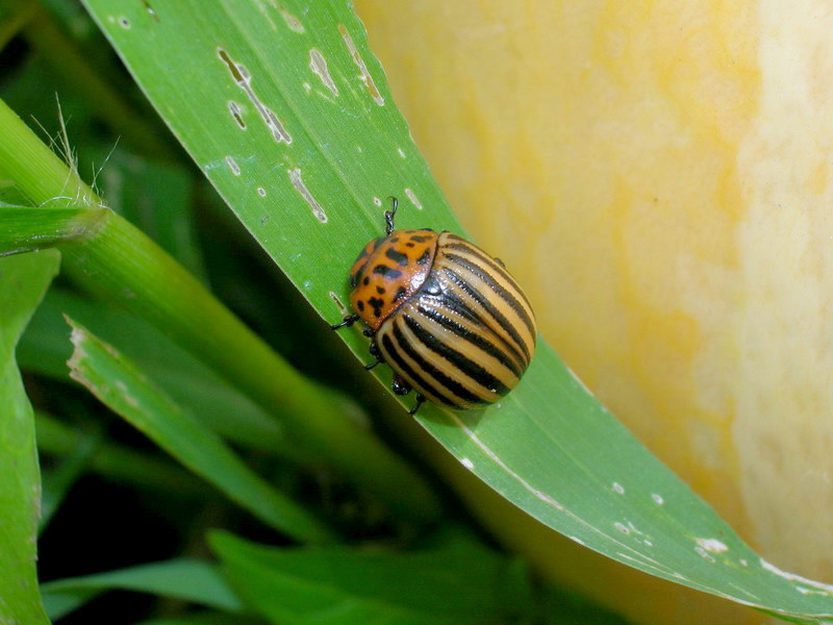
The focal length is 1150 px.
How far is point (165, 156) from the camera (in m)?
0.079
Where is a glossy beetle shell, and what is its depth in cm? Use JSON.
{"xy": [444, 317], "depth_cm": 5.7}
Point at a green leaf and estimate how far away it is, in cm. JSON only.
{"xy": [182, 434], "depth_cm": 6.2}
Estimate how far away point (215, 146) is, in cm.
5.0
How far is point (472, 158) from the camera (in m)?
0.061
